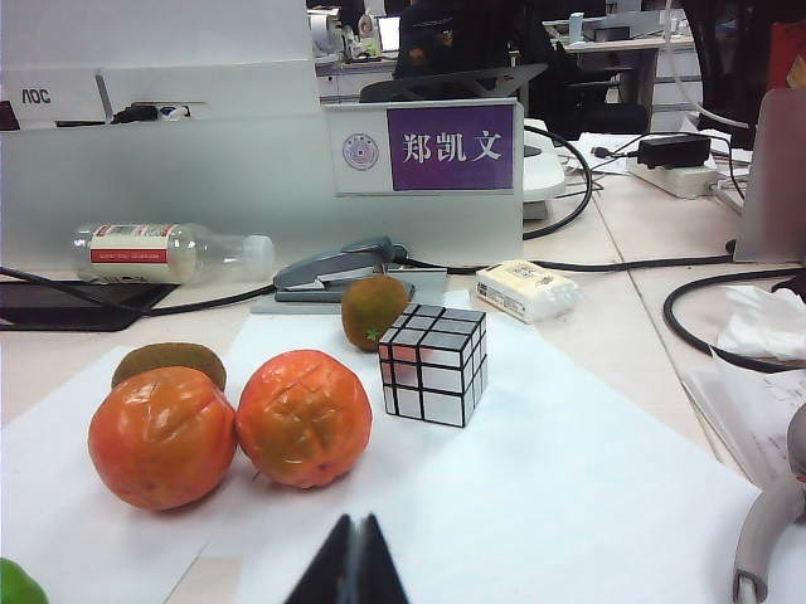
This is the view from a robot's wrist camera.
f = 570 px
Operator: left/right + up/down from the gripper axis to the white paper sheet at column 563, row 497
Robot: Right: 8.9 cm, then down: 17.2 cm.
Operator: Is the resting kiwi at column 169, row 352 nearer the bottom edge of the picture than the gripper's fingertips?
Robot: No.
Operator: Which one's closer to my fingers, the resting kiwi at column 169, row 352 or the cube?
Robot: The cube.
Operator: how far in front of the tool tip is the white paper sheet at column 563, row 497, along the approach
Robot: 14.9 cm.
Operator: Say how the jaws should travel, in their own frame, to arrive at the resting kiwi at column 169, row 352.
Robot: Left: 15.4 cm, then down: 14.5 cm, then forward: 23.8 cm.
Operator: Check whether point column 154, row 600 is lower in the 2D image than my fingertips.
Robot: Yes.
